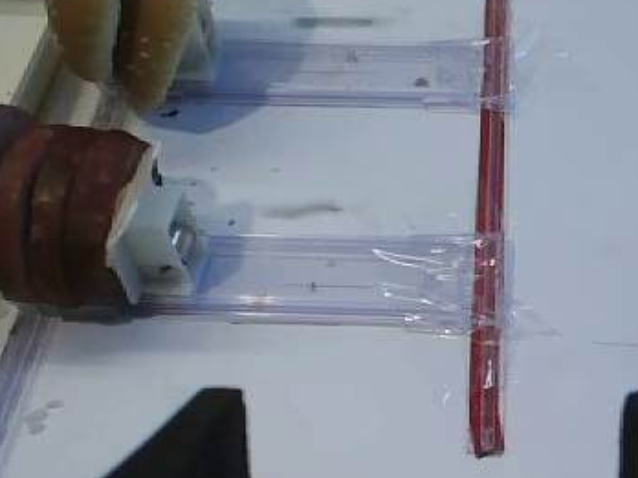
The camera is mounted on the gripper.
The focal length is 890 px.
(1) Do we move right or left to line up with the point near (490, 110)?
Solution: right
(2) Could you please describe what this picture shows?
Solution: A close-up view of a white surface with two clear plastic channels, a red strip taped across their ends, and brown and tan bread-like or sliced-looking items attached to pale fittings on the left, with dark gripper parts at the bottom and right edges.
(3) How far ahead along the tool axis is the point near (490, 110) from the TCP (centimetres)? A rough figure will do. Leave out the unit.
Solution: 26
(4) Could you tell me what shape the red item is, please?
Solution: It is a long, thin, nearly straight strip.
